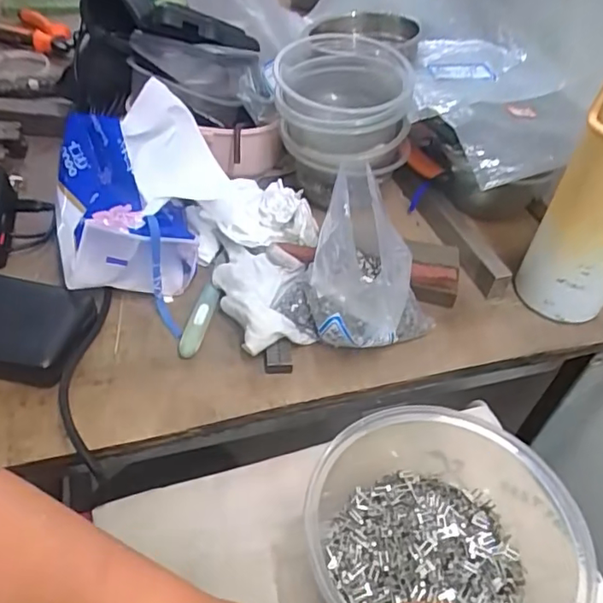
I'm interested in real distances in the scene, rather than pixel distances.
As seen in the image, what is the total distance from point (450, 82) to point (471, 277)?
0.553 ft

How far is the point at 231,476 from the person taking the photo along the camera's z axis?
386 millimetres

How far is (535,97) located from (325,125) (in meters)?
0.177

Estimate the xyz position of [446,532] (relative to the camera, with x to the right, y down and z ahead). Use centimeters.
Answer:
(8.2, 13.0, 32.0)

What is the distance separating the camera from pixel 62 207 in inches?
17.24

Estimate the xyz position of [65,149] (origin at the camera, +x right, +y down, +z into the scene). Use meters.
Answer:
(-0.188, -0.121, 0.451)

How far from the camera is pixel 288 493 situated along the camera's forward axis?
37.0 centimetres

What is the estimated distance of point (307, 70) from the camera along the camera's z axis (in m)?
0.512

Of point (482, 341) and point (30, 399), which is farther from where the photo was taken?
point (482, 341)

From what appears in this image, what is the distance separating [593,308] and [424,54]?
295 mm

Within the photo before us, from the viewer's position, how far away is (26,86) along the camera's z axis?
619 millimetres

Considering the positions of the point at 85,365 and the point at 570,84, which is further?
the point at 570,84

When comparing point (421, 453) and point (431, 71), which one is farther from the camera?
point (431, 71)

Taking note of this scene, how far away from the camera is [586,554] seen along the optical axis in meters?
0.283

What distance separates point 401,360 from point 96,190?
0.869ft

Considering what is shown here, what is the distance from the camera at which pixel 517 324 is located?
44.5 cm

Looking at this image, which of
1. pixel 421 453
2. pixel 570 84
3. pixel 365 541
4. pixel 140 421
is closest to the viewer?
pixel 365 541

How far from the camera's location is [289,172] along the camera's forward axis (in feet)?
1.912

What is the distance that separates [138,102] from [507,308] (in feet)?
1.106

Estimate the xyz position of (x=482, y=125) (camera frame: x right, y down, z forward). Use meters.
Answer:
(0.146, -0.142, 0.457)

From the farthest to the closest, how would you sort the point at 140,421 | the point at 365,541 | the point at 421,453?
the point at 421,453
the point at 140,421
the point at 365,541

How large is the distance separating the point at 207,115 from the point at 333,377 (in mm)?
280

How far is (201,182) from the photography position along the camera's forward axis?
18.41 inches
